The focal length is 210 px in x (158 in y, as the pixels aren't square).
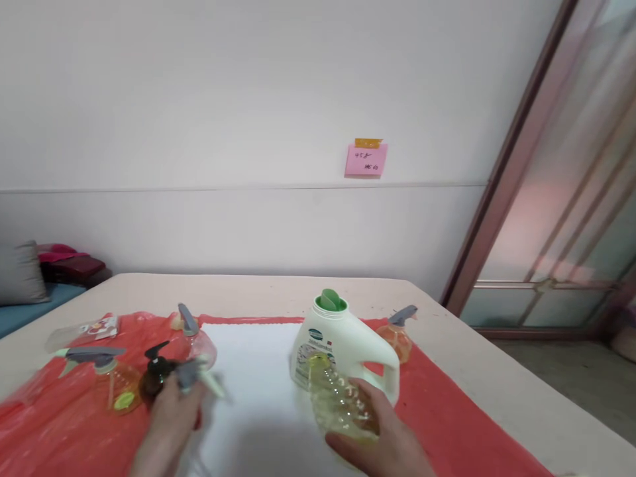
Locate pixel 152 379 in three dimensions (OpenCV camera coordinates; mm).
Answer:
(-286, 335, 304)

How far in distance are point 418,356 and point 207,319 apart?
1.817 ft

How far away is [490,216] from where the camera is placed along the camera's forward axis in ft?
3.247

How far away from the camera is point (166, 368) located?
0.313 meters

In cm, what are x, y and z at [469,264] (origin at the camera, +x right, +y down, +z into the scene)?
(60.6, 15.1, 109.6)

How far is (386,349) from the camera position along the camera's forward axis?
0.377 metres

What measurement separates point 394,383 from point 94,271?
1118 mm

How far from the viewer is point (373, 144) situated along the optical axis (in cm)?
82.1

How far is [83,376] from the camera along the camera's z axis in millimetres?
329

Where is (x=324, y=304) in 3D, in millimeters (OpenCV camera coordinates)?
(7, 147, 364)

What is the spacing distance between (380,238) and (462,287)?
44.6 centimetres

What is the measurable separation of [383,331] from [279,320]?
0.879ft

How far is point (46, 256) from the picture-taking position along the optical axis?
1.999ft

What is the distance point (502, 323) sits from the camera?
1.379 m

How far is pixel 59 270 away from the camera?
24.36 inches

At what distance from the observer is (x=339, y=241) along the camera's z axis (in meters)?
1.119

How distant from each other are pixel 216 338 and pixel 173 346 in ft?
0.347

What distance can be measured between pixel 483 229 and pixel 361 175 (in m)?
0.564
